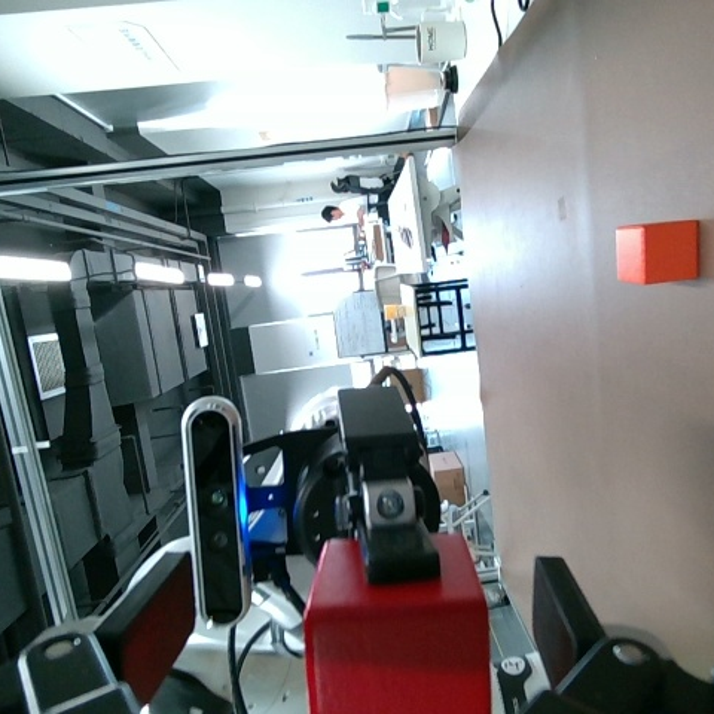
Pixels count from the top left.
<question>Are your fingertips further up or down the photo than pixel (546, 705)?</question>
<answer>up</answer>
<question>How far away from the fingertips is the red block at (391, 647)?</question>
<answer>2.2 cm</answer>
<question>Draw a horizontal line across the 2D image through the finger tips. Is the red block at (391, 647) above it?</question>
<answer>no</answer>
